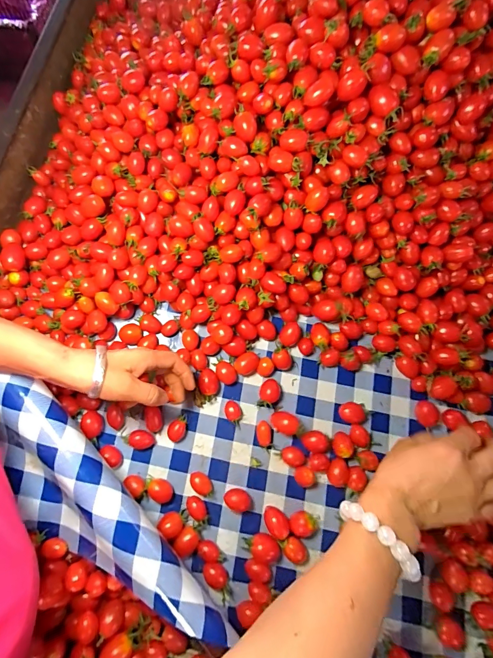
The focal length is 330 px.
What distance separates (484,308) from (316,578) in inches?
15.45

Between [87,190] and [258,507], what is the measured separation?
0.464m

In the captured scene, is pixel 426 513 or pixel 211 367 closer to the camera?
pixel 426 513

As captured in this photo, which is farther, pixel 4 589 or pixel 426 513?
pixel 426 513

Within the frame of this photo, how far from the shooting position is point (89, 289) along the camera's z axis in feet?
1.342

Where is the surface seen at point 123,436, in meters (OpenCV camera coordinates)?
(-0.159, 0.132, 0.416)

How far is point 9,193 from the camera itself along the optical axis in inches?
15.39

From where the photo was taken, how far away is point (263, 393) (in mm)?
448

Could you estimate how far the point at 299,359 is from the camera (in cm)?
47.8

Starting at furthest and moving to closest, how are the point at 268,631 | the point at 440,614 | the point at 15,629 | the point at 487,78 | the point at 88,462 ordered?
the point at 440,614
the point at 487,78
the point at 88,462
the point at 268,631
the point at 15,629

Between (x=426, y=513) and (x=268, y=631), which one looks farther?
(x=426, y=513)

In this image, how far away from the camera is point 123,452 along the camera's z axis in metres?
0.426

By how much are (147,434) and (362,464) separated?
27.0cm

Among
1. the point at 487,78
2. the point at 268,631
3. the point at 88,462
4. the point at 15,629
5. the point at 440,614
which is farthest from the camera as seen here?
the point at 440,614

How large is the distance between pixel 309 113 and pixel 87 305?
0.361 meters

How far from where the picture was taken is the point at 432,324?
477 millimetres

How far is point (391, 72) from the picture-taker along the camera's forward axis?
0.377 meters

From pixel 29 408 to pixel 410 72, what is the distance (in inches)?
22.16

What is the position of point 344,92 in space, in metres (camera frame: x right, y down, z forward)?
(0.108, -0.270, 0.366)

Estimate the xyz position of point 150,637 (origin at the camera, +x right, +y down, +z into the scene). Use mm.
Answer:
(-107, 319, 378)

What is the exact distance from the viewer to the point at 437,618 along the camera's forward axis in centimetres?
45.2

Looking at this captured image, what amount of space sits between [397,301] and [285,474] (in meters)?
0.274

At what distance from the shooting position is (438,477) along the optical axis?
366mm
